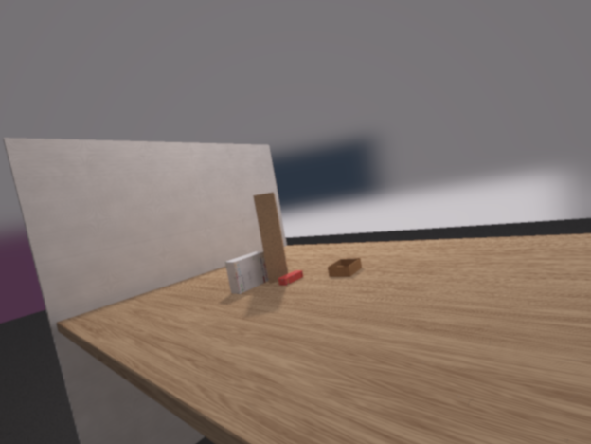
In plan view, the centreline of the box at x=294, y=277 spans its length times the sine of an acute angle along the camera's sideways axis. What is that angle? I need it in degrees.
approximately 40°

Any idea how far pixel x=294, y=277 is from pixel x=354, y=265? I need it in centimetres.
approximately 17.1 centimetres

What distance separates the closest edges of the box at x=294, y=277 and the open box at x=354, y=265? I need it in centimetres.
approximately 8.4 centimetres

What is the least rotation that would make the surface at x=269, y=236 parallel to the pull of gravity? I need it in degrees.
approximately 0°

